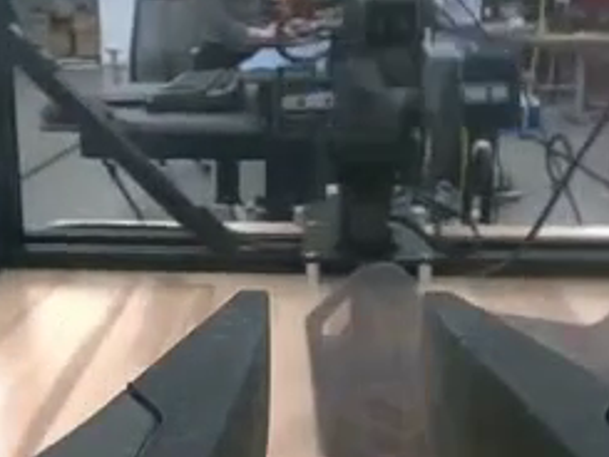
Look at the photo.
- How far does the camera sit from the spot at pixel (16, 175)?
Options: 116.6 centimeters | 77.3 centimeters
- 77.3 centimeters
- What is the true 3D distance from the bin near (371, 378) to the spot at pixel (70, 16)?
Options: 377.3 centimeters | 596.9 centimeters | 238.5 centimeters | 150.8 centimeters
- 377.3 centimeters
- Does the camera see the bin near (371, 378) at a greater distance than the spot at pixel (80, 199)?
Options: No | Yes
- No
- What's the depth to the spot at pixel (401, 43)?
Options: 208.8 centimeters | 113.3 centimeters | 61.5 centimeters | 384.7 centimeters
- 61.5 centimeters
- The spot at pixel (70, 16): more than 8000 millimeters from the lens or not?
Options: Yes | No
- No
